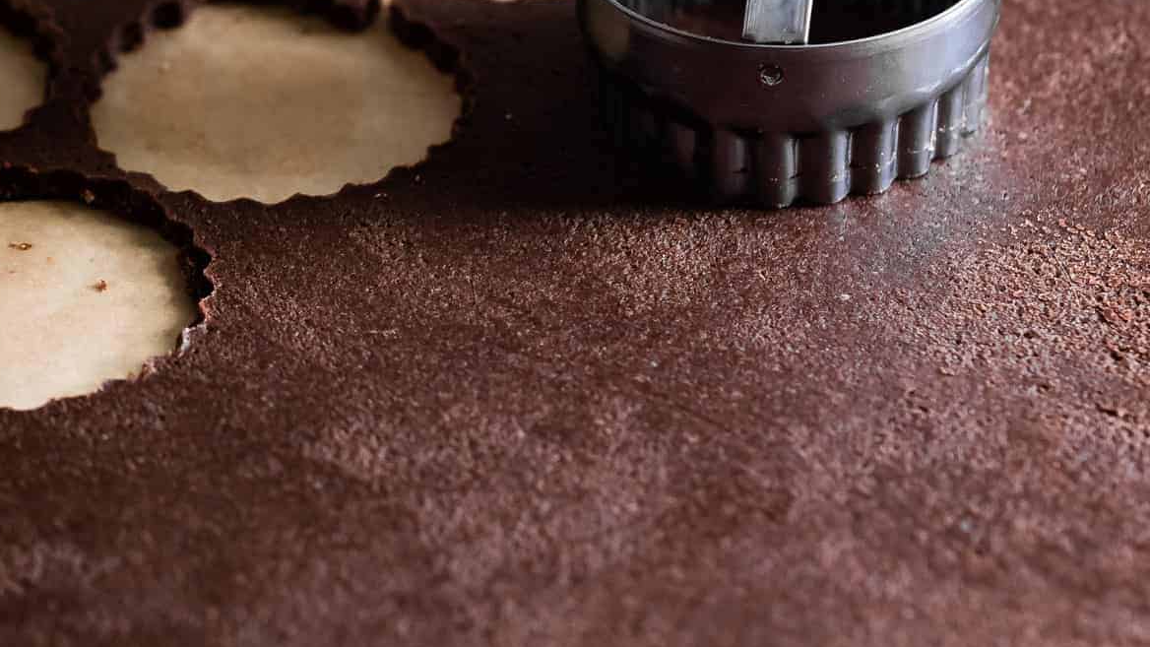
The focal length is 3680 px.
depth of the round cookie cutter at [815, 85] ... 53.3 cm
